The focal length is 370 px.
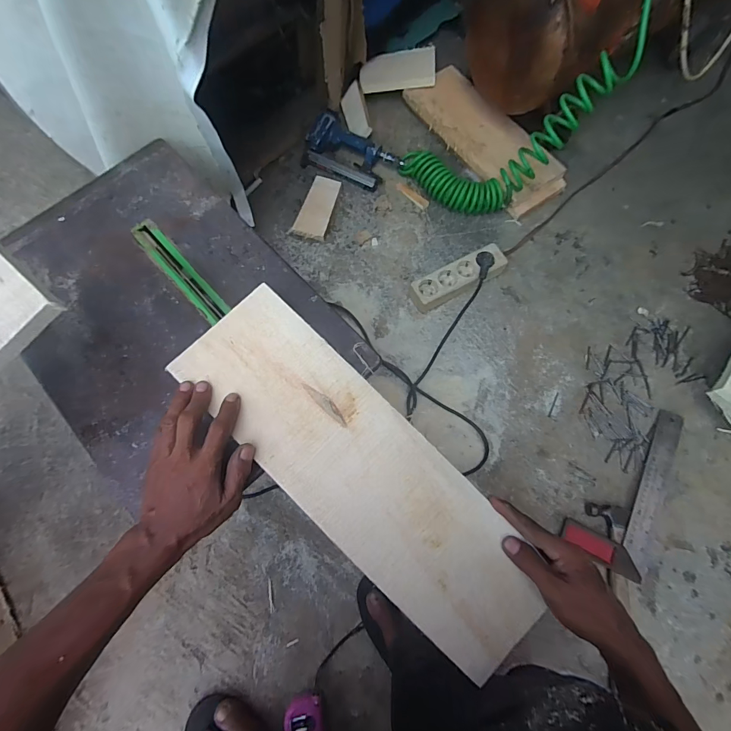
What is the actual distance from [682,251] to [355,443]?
0.82m

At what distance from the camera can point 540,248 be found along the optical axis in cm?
77.5

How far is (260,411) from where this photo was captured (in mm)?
421

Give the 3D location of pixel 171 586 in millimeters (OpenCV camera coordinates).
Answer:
(-311, 354, 591)

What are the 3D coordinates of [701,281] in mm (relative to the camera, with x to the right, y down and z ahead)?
(671, -167, 735)

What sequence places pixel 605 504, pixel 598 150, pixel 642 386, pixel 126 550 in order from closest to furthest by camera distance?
pixel 126 550 < pixel 605 504 < pixel 642 386 < pixel 598 150

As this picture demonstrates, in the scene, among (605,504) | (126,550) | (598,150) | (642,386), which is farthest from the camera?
(598,150)

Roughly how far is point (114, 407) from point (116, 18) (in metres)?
0.46

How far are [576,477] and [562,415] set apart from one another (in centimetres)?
10.9

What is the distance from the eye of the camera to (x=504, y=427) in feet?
2.17

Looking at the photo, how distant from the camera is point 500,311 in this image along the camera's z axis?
0.73 m

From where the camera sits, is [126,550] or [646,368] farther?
[646,368]

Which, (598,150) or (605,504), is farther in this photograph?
(598,150)

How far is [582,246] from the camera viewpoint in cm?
77.2

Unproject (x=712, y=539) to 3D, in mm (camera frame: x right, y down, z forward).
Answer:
(563, 283, 598)

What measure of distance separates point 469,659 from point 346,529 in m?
0.18

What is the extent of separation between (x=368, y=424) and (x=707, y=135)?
1074 mm

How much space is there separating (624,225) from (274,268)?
0.76 metres

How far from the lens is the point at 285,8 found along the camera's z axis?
0.68m

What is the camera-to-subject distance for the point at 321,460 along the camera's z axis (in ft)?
1.36

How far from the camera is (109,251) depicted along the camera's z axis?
0.50 m

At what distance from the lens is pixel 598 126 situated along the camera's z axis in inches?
33.06
